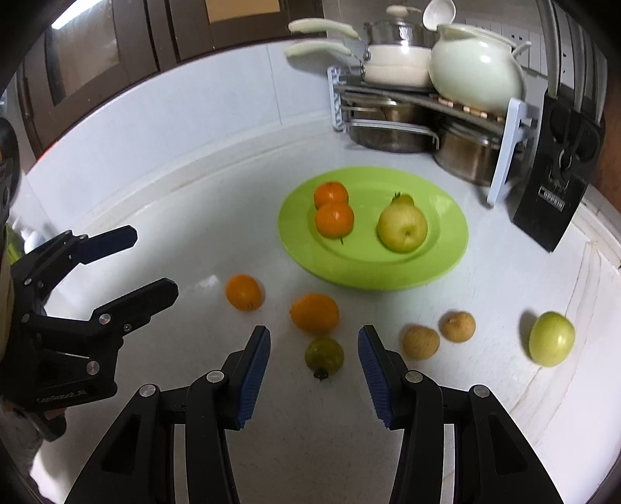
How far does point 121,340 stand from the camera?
0.283 ft

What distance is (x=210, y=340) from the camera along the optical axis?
0.20m

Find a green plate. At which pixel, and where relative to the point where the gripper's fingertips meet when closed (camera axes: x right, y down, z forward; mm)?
(446, 256), offset (129, -46, 80)

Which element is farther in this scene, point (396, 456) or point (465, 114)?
point (465, 114)

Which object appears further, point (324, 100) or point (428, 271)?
point (324, 100)

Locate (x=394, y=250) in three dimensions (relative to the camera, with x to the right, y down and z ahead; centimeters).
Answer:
(8.0, -1.5, 22.8)

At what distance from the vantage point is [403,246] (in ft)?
0.71

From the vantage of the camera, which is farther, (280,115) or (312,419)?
(280,115)

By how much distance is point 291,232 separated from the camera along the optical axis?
25.7 cm

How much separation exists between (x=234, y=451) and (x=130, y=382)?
0.439ft

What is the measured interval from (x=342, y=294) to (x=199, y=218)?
252 millimetres

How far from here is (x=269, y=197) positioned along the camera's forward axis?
0.34m

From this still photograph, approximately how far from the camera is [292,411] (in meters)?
0.15

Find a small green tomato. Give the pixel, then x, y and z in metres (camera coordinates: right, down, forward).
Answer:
(324, 356), at (0.007, 0.062, 0.158)

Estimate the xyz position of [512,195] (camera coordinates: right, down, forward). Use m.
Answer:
(0.349, -0.125, 0.299)

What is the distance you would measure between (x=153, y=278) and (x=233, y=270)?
0.399ft

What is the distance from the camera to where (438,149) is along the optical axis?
34.9cm

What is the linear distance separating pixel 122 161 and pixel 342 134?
0.49 meters

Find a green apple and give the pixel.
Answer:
(551, 337)

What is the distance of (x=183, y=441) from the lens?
13.5 centimetres
